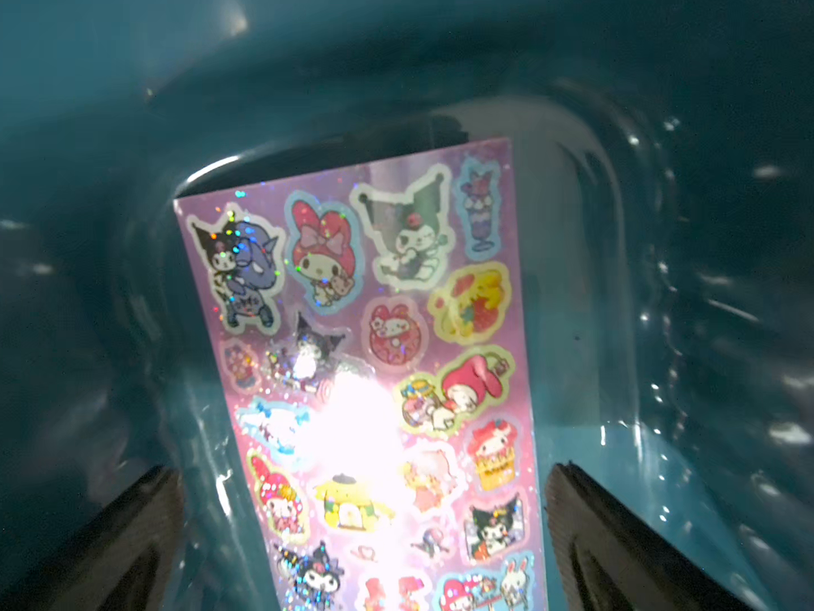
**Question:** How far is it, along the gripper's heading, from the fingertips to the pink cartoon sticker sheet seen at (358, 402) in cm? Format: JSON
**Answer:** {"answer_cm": 2.0}

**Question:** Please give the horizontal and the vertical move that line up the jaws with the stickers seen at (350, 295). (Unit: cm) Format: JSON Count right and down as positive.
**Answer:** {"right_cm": -0.2, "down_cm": -3.6}

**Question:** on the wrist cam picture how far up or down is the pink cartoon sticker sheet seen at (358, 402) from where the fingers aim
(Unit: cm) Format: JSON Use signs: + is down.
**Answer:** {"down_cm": -0.6}

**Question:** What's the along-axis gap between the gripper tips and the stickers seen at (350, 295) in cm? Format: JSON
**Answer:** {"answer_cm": 2.6}

